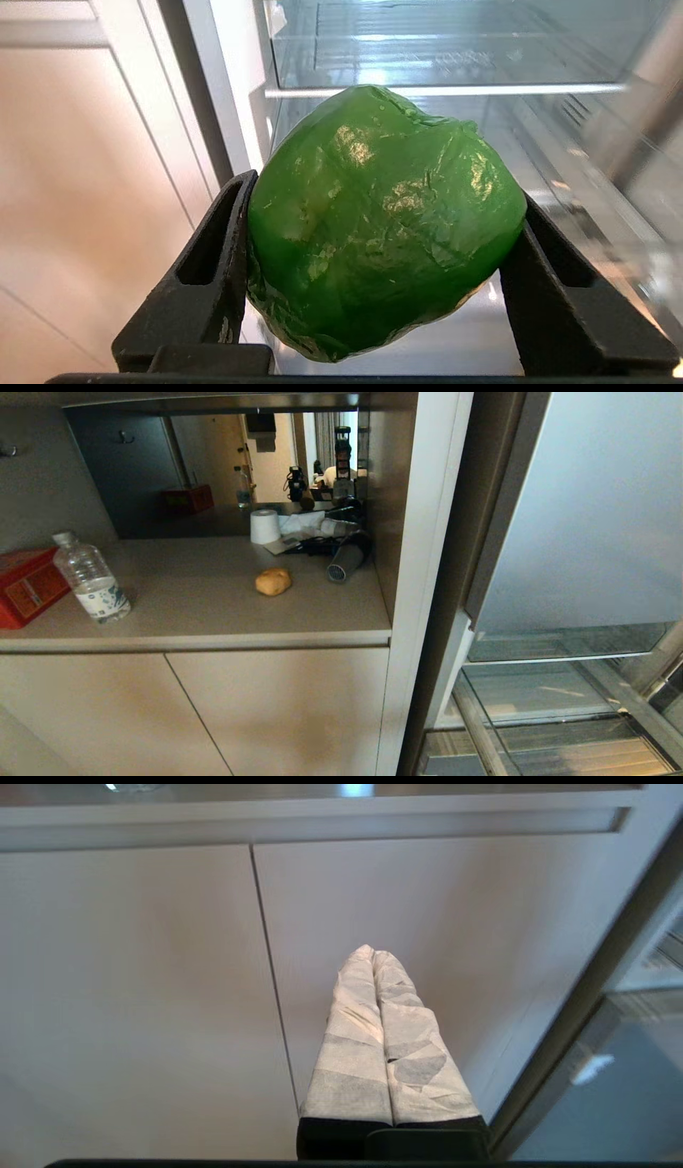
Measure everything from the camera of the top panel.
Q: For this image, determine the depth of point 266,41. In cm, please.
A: 45.3 centimeters from the camera.
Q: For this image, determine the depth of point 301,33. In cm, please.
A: 45.7 centimeters from the camera.
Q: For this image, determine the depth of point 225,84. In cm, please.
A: 45.8 centimeters from the camera.
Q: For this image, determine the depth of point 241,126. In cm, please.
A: 50.5 centimeters from the camera.
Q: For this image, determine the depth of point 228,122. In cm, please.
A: 48.7 centimeters from the camera.
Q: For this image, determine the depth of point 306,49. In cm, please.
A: 47.0 centimeters from the camera.
